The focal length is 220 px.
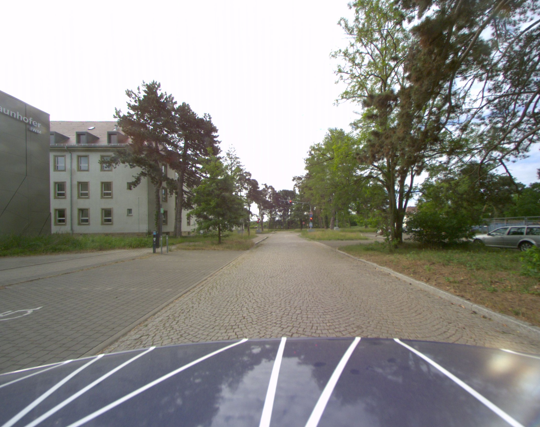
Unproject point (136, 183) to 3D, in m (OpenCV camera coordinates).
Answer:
(-15.95, -3.47, 28.01)

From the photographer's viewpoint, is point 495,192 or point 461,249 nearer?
point 495,192

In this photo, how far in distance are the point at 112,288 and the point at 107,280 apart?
119cm

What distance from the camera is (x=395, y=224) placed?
12.2 meters

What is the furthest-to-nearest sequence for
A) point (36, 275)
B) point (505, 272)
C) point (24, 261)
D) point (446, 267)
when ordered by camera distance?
1. point (24, 261)
2. point (36, 275)
3. point (446, 267)
4. point (505, 272)

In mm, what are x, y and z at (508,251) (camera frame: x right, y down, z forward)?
(11567, 1810, 9654)

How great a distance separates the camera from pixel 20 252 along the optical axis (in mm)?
12155

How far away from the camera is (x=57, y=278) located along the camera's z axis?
7.77 meters

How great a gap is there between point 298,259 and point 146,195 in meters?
25.9

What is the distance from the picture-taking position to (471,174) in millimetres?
9822

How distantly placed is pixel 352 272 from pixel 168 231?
32.4 meters

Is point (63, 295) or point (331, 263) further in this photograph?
point (331, 263)

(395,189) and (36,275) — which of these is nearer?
(36,275)

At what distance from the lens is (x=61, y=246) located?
45.8 ft

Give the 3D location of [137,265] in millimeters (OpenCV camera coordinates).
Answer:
(-5989, 2412, 10325)

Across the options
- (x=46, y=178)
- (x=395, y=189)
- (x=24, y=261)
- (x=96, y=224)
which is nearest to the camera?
(x=24, y=261)

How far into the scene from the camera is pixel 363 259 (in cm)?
1009

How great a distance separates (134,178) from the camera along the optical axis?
30.0 metres

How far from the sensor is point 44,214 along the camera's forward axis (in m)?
17.3

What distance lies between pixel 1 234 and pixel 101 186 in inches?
662

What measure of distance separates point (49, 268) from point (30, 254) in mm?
4920

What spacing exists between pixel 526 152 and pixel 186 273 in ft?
45.0

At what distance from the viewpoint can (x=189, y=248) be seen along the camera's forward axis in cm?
1624
